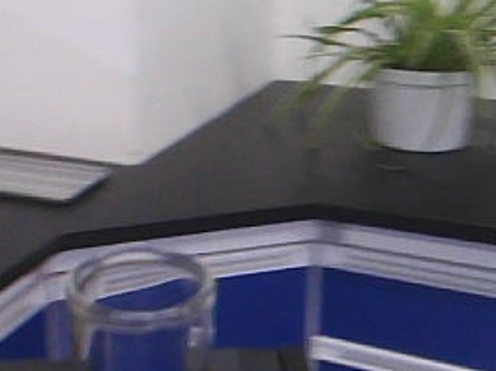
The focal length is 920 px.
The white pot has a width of 0.5 feet.
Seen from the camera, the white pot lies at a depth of 4.6 feet.
